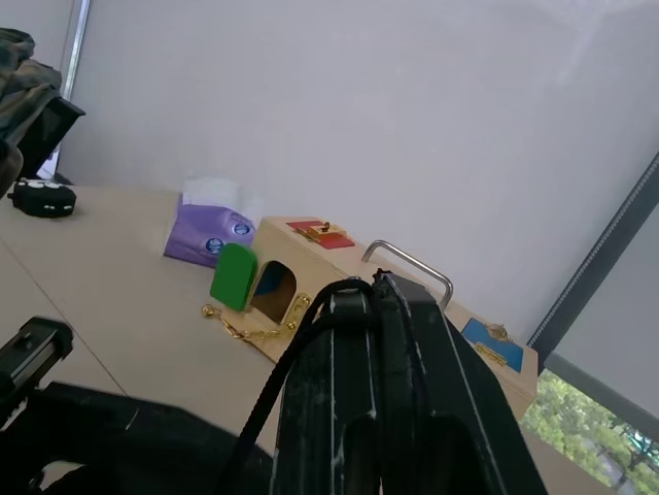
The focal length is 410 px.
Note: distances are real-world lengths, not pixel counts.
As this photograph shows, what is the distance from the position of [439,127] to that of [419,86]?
8.2cm

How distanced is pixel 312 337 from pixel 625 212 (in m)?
0.707

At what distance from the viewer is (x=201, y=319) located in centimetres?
47.0

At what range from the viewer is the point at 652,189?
596 mm

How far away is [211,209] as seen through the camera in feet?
1.825

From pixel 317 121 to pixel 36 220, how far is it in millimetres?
496

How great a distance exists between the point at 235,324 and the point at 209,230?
0.139m

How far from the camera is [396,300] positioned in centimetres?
7.7

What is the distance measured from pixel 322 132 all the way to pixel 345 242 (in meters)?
0.363

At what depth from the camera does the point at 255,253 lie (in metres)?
0.460

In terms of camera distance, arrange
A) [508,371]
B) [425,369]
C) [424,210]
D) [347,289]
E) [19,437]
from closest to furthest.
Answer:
[425,369] → [347,289] → [19,437] → [508,371] → [424,210]

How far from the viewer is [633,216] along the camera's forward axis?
60.5 centimetres

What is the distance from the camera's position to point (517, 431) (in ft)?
0.197

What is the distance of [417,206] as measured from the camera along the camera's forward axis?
722 millimetres

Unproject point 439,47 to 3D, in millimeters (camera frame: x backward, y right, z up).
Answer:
(-690, 196, 344)

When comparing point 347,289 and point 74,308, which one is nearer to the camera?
point 347,289

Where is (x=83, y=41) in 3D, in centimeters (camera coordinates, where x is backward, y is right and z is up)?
(-107.2, -65.3, 55.6)

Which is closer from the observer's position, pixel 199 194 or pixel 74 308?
pixel 74 308

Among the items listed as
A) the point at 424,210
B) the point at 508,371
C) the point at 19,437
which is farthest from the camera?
the point at 424,210

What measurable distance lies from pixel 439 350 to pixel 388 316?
0.039 feet

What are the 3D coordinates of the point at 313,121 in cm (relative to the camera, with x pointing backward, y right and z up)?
(-78.8, -2.3, 24.7)

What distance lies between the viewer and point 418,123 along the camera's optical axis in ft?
2.337

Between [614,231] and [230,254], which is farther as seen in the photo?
[614,231]
